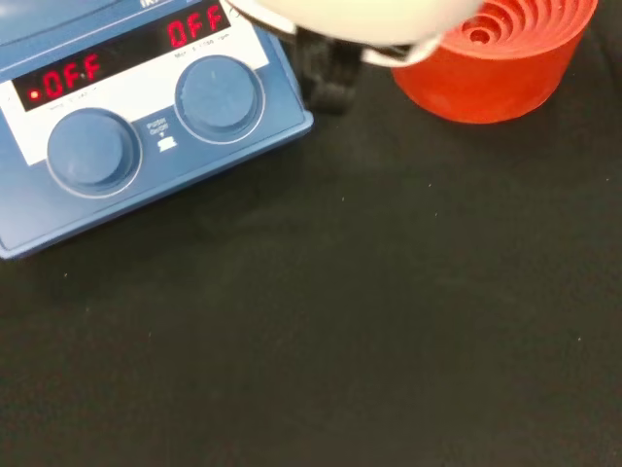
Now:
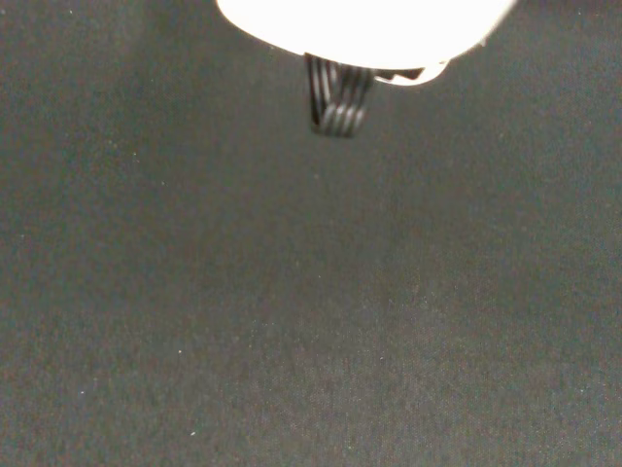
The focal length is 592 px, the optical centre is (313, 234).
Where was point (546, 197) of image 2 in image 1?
[321, 385]
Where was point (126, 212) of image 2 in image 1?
out of view
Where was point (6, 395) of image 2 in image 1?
out of view
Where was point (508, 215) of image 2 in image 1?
[292, 407]
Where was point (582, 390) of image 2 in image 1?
out of view
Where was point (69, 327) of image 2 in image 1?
out of view
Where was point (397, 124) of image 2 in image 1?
[190, 347]
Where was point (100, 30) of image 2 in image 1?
out of view
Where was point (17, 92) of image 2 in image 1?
out of view
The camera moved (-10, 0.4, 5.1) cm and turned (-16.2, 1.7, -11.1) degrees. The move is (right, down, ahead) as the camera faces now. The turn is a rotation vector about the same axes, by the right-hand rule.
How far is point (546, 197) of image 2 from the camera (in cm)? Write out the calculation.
Same point in image 1: (321, 385)
Lens distortion: small
With the camera's turn undone = (321, 385) rotated by (16.2, -1.7, 11.1) degrees = (291, 213)
Shift in x = 291 - 546 = -255 px
Pixels from centre = 291 - 313 = -22 px
Depth = (focal length × move right - pixels from centre × move ahead) / shift = (592 × (-10) - (-22) × 5.1) / (-255) = (-5920 - (-112.2)) / (-255) = -5807.8 / (-255) = 22.8 cm
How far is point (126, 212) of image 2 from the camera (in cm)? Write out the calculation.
Same point in image 1: out of view, so can't triangulate
Depth ≈ 22.5 cm
